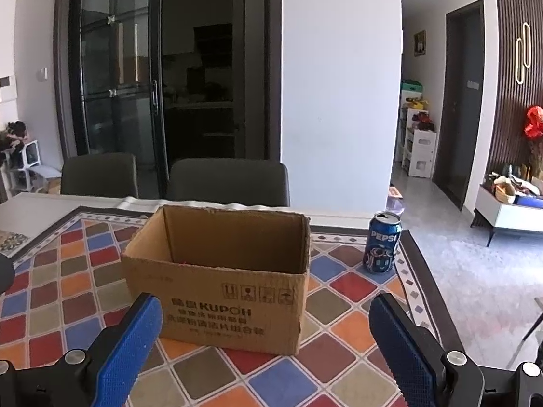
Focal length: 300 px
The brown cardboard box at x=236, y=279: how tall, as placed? 14.9cm
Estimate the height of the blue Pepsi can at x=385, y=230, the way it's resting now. 10.9cm
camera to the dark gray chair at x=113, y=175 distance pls 98.0cm
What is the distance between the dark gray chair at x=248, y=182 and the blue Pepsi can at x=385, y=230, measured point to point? 45.5cm
